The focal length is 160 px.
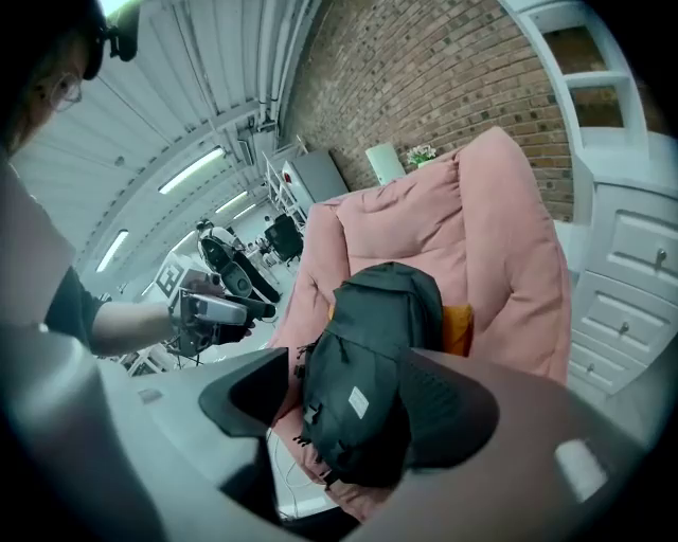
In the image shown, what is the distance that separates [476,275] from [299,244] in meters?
2.646

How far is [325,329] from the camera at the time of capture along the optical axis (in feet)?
1.160

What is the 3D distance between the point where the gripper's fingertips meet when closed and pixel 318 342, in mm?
309

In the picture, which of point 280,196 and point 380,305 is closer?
point 380,305

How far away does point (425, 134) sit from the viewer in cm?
81.6

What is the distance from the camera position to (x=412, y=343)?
192mm

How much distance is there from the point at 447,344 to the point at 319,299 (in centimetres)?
37.9

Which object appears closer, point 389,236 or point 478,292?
point 478,292

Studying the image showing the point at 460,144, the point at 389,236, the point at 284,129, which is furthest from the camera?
the point at 284,129

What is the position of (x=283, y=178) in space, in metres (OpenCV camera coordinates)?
(-0.784, -1.305, 2.022)

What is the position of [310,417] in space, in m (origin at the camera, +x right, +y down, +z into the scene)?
(-0.065, 0.348, 0.293)

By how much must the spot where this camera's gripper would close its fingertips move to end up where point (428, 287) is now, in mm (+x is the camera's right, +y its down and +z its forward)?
(148, -26, 124)

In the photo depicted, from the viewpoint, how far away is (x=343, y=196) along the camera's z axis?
51.8cm

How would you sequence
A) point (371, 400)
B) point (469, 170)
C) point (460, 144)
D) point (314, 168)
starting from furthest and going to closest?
point (314, 168), point (460, 144), point (469, 170), point (371, 400)

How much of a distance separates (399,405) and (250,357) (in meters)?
0.209

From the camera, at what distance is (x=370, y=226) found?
0.424m

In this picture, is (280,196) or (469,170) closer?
(469,170)

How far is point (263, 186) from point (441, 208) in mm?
4645

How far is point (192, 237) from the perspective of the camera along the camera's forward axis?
3719 millimetres

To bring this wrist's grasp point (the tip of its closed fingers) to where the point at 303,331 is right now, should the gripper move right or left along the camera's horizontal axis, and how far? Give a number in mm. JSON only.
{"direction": "left", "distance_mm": 97}

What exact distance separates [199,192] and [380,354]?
4726mm

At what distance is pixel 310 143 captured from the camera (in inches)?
78.56

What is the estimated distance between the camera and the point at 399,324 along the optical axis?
21.3cm

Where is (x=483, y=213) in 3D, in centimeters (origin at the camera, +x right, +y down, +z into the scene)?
(25.6, -10.0, 21.6)

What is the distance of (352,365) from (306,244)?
1.359 ft

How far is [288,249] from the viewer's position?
266.0cm

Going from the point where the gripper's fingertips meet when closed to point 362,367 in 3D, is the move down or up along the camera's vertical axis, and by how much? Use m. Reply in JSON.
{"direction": "down", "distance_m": 0.115}
